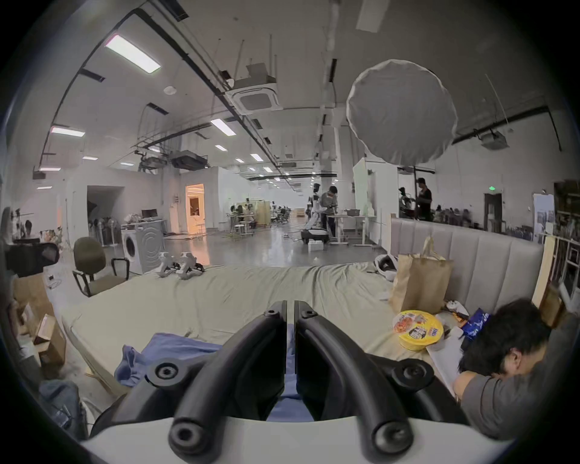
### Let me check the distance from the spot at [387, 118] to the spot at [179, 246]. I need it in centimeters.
About 578.2 cm

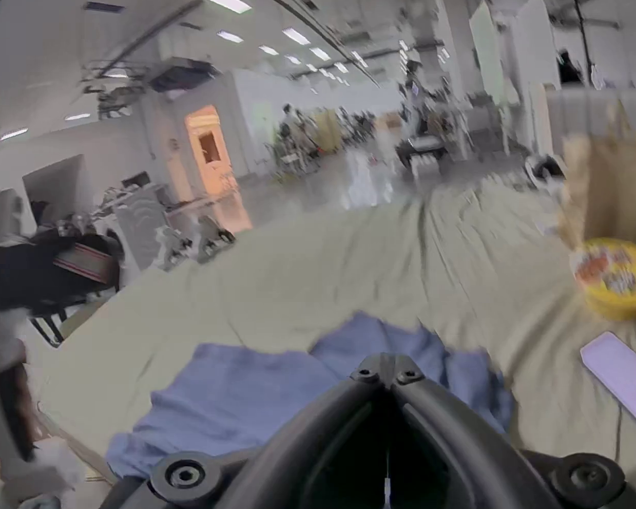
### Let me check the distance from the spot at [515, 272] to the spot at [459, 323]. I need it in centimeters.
About 18.2 cm

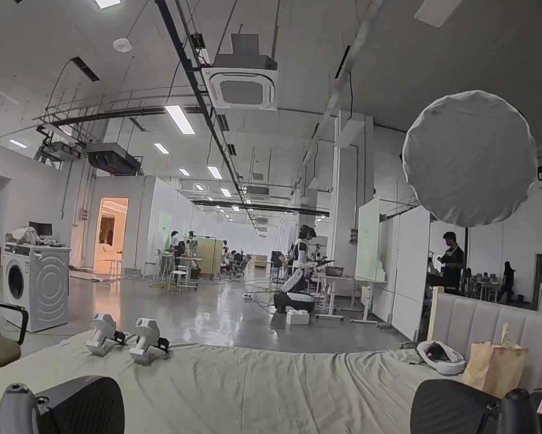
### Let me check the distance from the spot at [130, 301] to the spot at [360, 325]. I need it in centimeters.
About 390.8 cm

